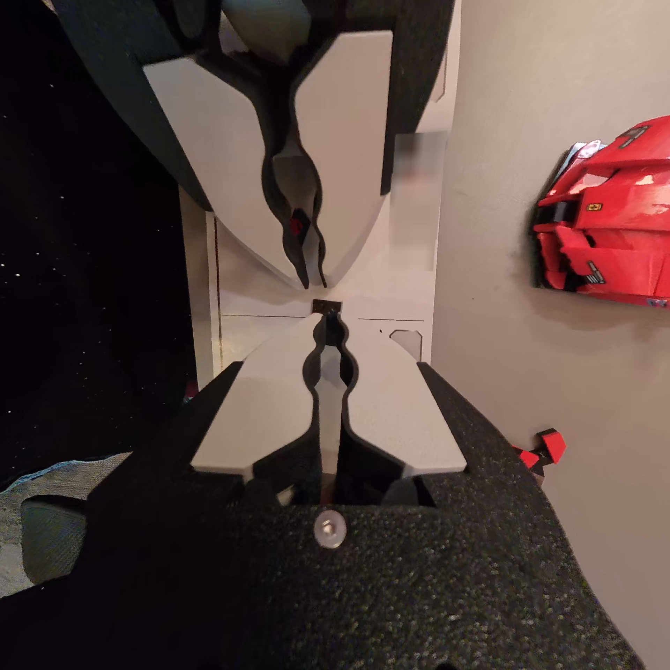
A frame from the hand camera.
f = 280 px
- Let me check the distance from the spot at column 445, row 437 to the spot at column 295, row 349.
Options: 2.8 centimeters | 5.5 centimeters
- 5.5 centimeters
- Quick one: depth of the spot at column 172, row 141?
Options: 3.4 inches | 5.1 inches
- 3.4 inches
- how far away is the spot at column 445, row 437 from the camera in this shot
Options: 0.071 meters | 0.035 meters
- 0.071 meters
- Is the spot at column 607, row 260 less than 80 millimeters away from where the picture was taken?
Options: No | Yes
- No
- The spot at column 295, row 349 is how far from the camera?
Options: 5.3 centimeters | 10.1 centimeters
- 10.1 centimeters
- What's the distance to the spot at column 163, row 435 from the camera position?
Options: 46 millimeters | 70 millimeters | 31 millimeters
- 70 millimeters
